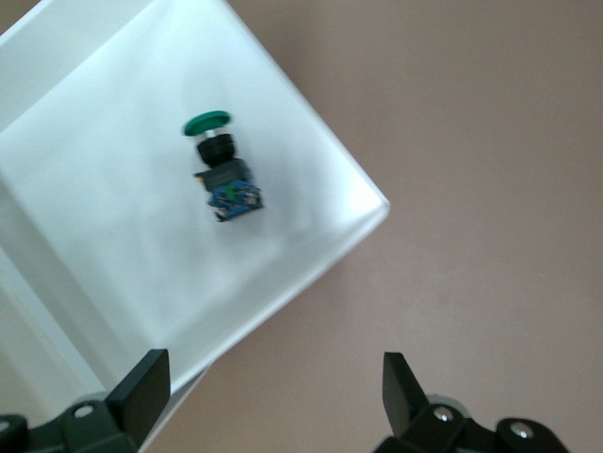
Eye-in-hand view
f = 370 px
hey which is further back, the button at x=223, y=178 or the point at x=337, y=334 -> the point at x=337, y=334
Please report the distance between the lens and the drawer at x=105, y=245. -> 12.4in
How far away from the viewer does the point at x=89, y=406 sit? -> 4.2in
